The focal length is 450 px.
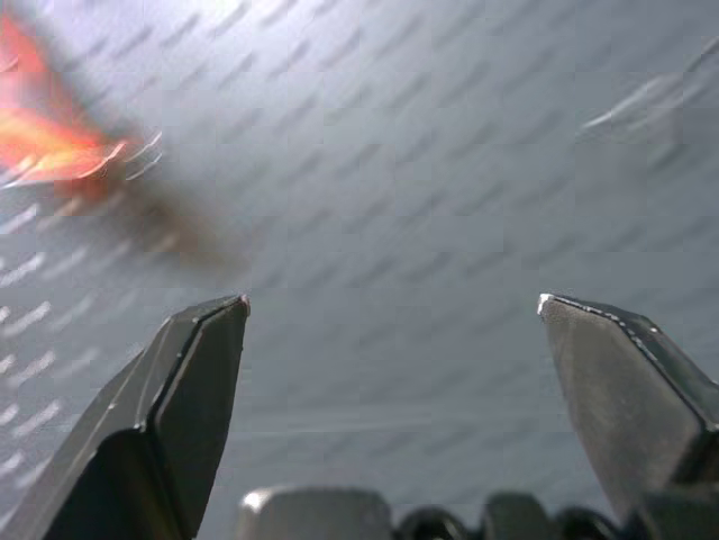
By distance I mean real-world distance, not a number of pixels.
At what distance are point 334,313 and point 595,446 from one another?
12.1 centimetres

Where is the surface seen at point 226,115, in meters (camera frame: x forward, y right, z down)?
(0.191, -0.057, -0.068)

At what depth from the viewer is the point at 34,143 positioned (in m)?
0.199

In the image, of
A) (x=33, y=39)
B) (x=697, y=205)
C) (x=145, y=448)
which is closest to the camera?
(x=145, y=448)

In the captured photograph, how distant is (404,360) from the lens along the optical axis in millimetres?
187

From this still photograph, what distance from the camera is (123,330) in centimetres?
20.0

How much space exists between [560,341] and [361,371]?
0.344 feet

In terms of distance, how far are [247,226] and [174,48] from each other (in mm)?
85

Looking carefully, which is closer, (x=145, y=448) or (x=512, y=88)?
(x=145, y=448)

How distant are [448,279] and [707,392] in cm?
12.2

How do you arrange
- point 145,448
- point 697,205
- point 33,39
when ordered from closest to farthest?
1. point 145,448
2. point 697,205
3. point 33,39

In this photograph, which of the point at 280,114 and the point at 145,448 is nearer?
the point at 145,448

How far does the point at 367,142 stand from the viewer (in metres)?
0.186

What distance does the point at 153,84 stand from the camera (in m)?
0.193

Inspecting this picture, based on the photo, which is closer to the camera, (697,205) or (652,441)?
(652,441)

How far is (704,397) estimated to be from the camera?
0.205 ft

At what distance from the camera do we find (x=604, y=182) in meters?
0.176

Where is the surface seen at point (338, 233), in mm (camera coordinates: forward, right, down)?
(188, -9, -16)

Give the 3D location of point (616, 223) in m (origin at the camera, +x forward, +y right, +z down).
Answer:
(0.176, 0.103, -0.020)

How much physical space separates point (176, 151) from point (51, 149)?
60mm

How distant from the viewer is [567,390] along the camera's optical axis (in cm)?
9.5

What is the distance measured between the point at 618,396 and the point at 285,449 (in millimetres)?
152

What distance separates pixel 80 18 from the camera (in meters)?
0.195
